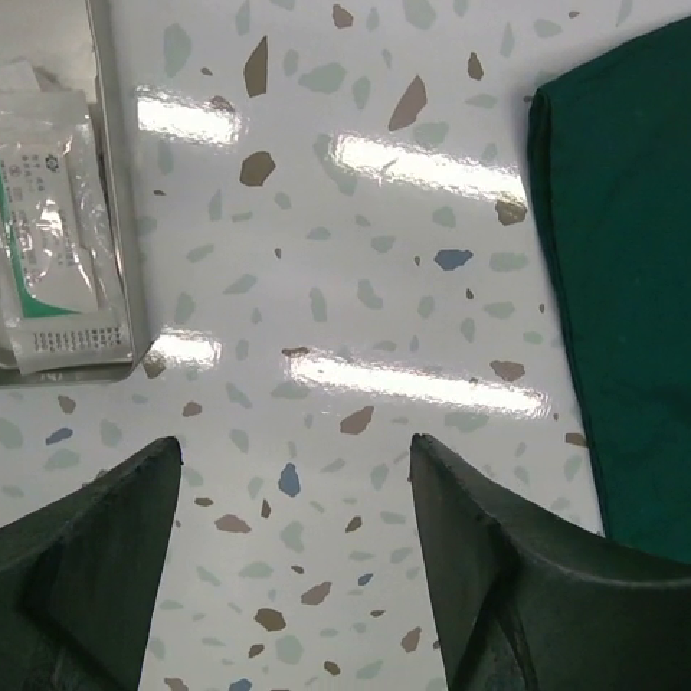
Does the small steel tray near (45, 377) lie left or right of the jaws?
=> left
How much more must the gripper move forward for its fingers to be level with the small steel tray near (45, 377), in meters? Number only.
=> 0.099
